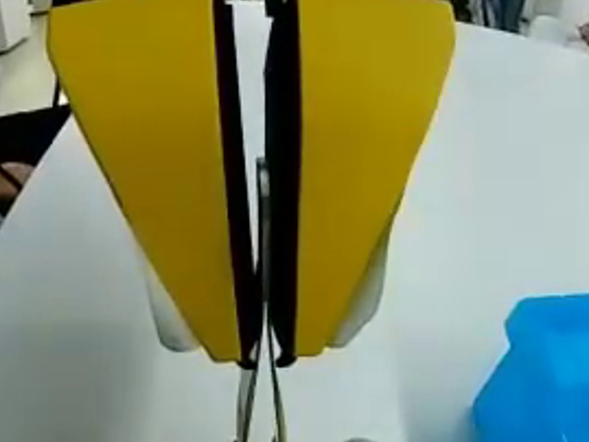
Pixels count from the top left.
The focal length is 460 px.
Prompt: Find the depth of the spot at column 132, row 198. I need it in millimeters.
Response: approximately 51 millimeters

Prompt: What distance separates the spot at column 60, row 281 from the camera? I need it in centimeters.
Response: approximately 19.2 centimeters

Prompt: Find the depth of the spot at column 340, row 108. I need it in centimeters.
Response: approximately 5.3 centimeters

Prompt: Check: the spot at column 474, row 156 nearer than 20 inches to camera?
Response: yes

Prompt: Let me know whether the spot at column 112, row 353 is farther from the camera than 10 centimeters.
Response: yes

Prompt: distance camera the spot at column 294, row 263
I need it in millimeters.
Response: approximately 56 millimeters

